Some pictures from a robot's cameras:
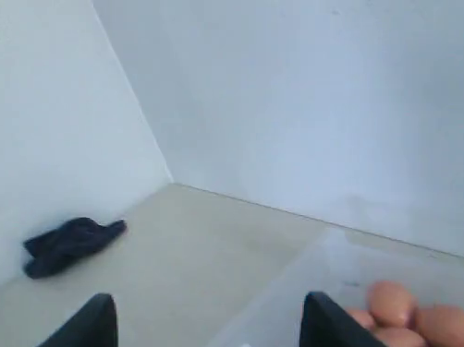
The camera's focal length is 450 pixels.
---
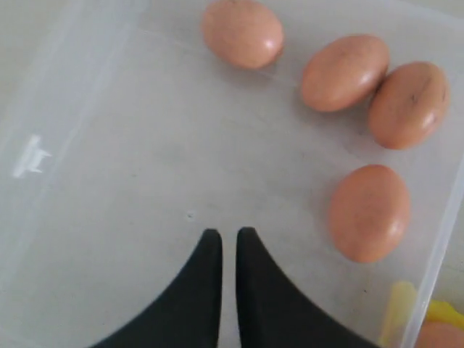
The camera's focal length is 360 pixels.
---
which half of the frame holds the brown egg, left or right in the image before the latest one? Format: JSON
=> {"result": "right"}
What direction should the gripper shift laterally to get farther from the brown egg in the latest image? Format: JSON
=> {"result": "left"}
